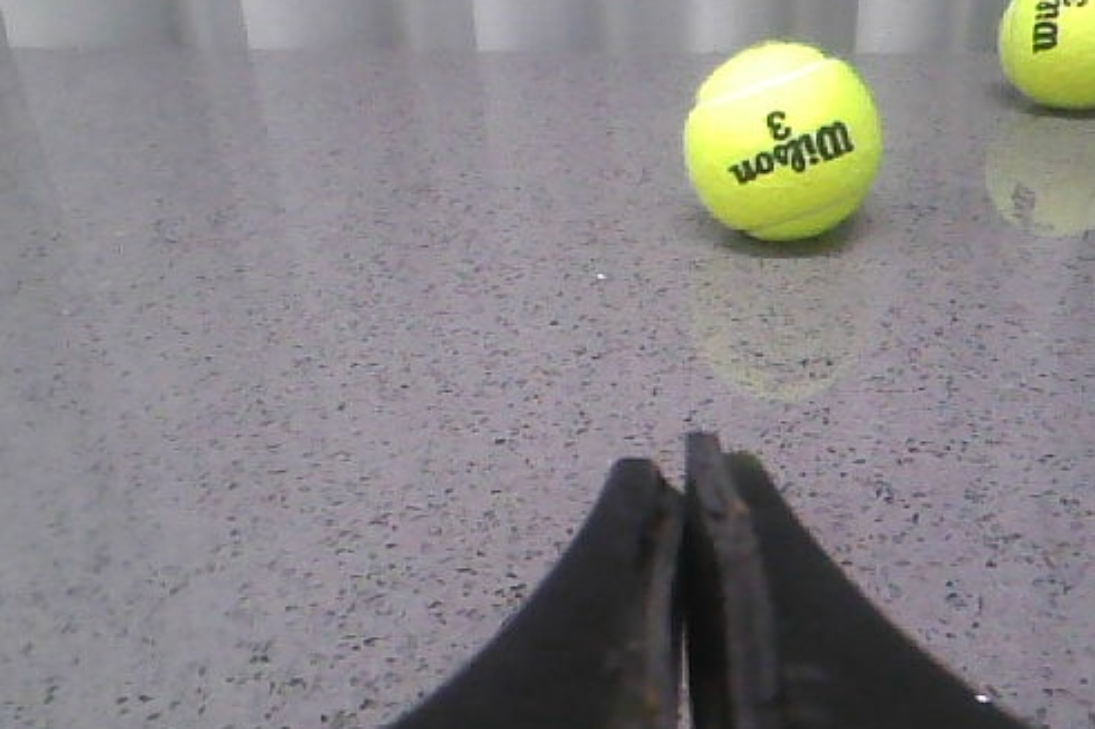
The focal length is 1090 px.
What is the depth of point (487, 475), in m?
0.26
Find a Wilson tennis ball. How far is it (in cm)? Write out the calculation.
Location: (783, 139)
Endpoints: (683, 141), (882, 141)
Size in pixels = 882 - 683 = 199 px
True size: about 6.7 cm
Depth = focal length * true size / size in pixels = 1090 * 6.7 / 199 = 36.7 cm
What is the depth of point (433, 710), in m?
0.07
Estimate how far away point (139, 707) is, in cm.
20.1
